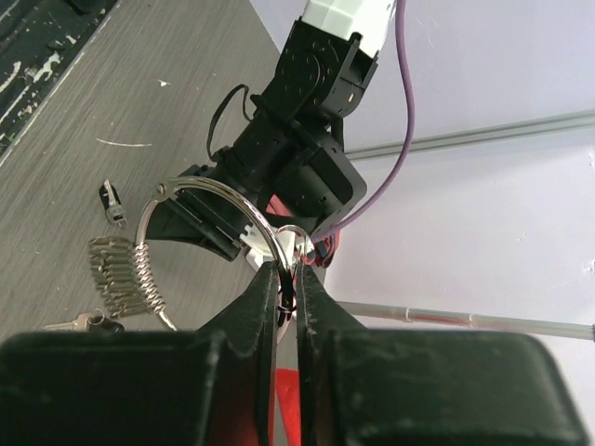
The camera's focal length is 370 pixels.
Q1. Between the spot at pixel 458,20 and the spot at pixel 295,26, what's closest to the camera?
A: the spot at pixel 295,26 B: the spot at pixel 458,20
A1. A: the spot at pixel 295,26

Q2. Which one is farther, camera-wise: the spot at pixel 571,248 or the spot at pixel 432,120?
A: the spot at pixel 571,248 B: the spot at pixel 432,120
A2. B: the spot at pixel 432,120

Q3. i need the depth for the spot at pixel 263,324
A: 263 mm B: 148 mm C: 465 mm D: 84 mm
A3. D: 84 mm

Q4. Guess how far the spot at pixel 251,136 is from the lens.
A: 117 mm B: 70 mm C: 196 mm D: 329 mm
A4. D: 329 mm

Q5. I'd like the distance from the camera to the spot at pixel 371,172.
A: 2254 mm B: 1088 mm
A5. B: 1088 mm

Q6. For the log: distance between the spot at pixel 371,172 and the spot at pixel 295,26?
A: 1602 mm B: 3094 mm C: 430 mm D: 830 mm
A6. D: 830 mm

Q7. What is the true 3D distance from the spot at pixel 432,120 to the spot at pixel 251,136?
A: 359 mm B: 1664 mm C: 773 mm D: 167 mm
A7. C: 773 mm

